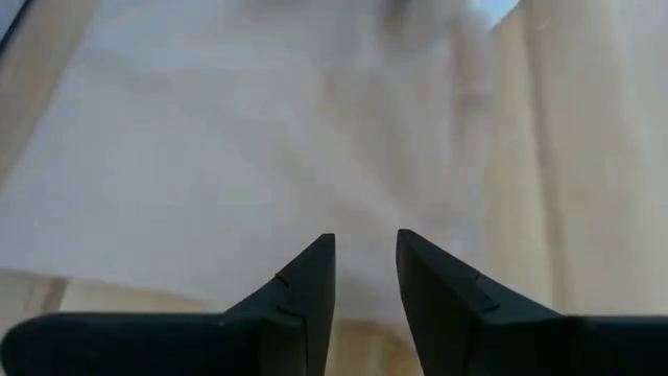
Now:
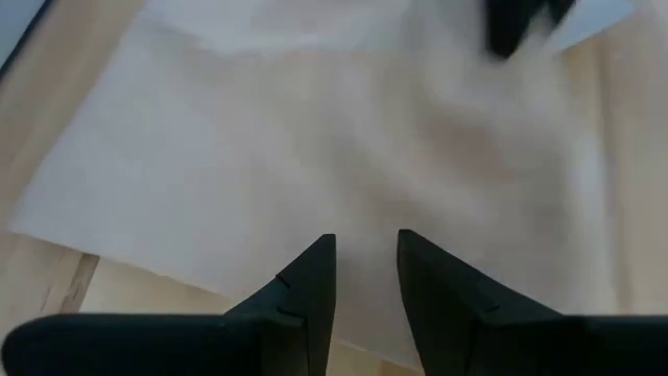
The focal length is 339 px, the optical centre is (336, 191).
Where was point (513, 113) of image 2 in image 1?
[450, 83]
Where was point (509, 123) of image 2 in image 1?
[448, 93]
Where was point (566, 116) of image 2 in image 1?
[500, 81]
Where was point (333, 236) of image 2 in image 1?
on the gripper
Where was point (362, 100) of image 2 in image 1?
[309, 86]
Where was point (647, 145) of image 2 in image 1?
[576, 101]
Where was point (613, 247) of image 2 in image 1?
[547, 197]
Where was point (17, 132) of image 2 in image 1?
out of view
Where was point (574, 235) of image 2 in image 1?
[512, 190]
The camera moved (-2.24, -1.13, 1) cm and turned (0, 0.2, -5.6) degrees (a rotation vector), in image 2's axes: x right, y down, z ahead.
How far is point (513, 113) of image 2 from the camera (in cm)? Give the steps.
In image 1: (450, 83)
Lens distortion: small
Corrected for the turn = (450, 83) rotated by (0, -0.2, 5.6) degrees = (459, 95)
Disparity in x = 459 - 513 = -54 px
Pixels from centre = 459 - 336 = 123 px
Depth = (focal length × move right - pixels from centre × move ahead) / disparity = (339 × (-2.24) - 123 × 1) / (-54) = (-759.36 - 123) / (-54) = -882.36 / (-54) = 16.3 cm
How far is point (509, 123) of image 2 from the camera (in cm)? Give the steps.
In image 1: (448, 93)
Lens distortion: small
Corrected for the turn = (448, 93) rotated by (0, -0.2, 5.6) degrees = (456, 104)
Disparity in x = 456 - 509 = -53 px
Pixels from centre = 456 - 336 = 120 px
Depth = (focal length × move right - pixels from centre × move ahead) / disparity = (339 × (-2.24) - 120 × 1) / (-53) = (-759.36 - 120) / (-53) = -879.36 / (-53) = 16.6 cm
